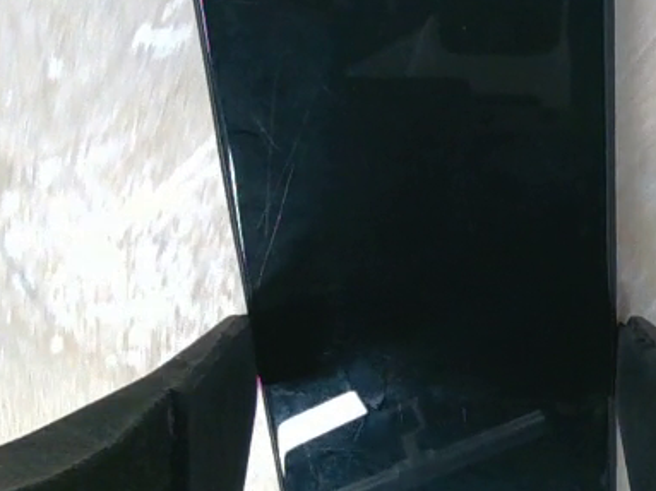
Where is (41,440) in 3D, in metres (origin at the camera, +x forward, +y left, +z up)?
(0.093, 0.033, -0.023)

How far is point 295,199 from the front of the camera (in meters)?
0.143

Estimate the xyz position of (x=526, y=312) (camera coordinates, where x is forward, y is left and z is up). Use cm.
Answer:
(14.1, -3.9, -1.3)

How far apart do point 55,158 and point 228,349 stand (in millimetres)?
63

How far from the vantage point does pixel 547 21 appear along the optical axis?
124mm

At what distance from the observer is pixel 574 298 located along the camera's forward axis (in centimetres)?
13.8

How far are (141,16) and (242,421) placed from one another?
79 millimetres

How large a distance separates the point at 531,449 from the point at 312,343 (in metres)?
0.050

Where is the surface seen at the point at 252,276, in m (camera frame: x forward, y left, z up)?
(0.150, 0.014, -0.006)

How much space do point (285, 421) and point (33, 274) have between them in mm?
66

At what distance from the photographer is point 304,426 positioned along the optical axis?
0.158m

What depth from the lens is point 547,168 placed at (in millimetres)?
131

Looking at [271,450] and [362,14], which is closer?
[362,14]

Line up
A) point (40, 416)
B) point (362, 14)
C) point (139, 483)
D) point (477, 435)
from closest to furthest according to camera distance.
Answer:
point (139, 483) < point (362, 14) < point (477, 435) < point (40, 416)

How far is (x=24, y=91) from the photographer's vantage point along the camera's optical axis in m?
0.160

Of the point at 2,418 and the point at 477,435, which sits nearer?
the point at 477,435

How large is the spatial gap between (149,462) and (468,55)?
8.3 cm

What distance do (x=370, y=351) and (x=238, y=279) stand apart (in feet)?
0.109

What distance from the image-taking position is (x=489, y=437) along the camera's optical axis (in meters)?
0.151

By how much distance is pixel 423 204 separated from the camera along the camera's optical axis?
0.454ft

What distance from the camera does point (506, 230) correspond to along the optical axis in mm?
136

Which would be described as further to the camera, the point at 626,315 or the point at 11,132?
the point at 11,132

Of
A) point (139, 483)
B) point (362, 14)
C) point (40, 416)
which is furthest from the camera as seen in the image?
point (40, 416)
